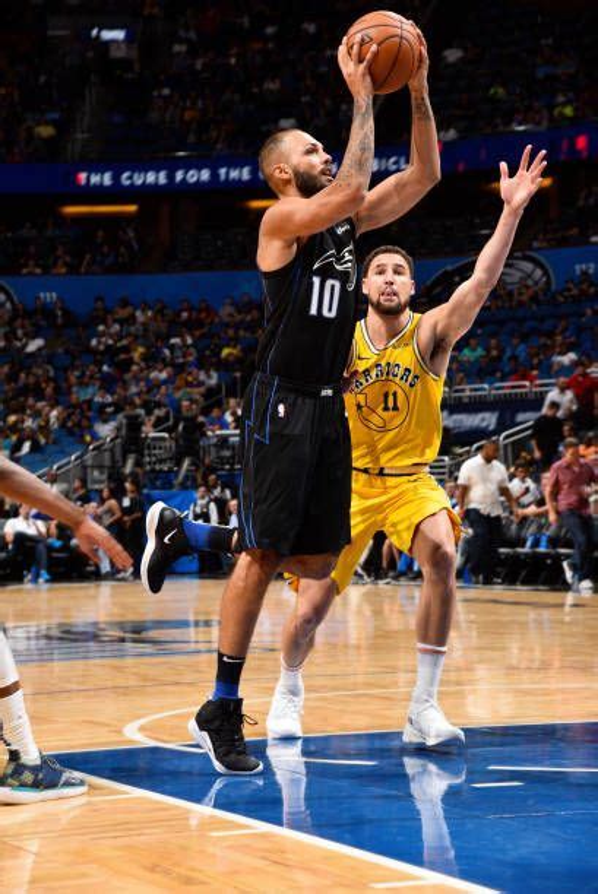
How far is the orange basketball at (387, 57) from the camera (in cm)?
531.6
